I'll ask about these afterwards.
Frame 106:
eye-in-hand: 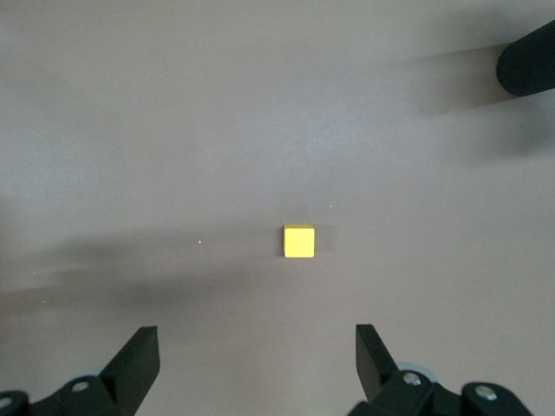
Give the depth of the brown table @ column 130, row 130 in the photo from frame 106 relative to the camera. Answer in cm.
58.4 cm

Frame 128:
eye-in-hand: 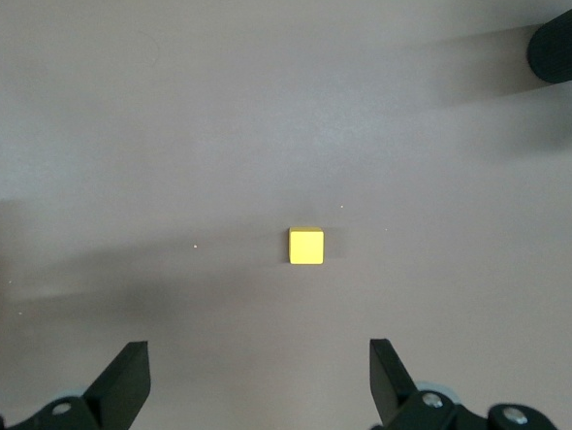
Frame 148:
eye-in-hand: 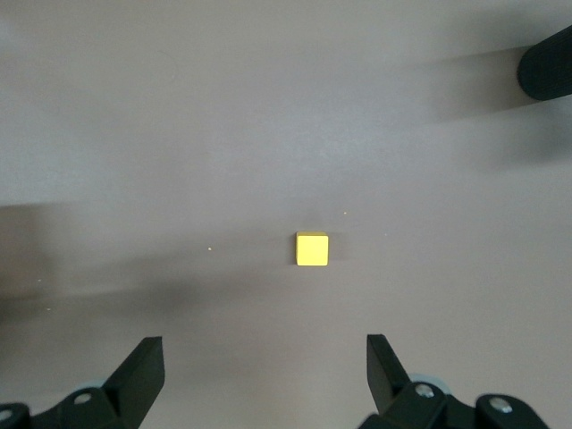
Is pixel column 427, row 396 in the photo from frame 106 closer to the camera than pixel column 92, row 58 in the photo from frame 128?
yes

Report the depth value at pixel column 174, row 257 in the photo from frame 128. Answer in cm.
61.0 cm

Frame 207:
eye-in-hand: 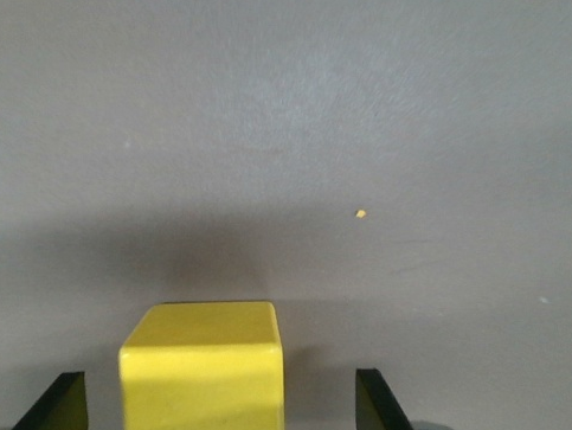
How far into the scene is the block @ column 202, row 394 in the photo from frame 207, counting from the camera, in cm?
13.3 cm

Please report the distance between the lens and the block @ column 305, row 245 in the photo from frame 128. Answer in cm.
57.3 cm

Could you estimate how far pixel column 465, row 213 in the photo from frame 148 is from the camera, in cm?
60.4 cm

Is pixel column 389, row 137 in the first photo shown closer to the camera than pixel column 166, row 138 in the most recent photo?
no

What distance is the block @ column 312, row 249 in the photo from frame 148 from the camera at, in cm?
57.2 cm

